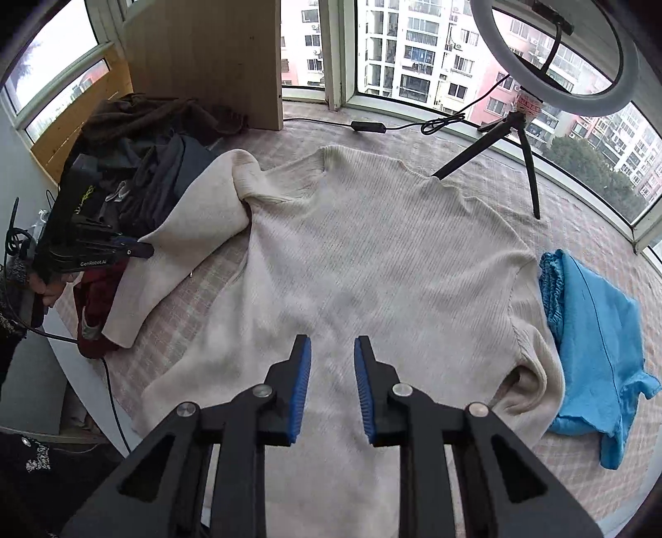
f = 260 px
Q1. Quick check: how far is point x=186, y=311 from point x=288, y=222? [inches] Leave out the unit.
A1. 7.1

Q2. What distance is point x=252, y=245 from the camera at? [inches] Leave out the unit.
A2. 12.7

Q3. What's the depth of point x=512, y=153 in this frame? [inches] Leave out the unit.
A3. 15.6

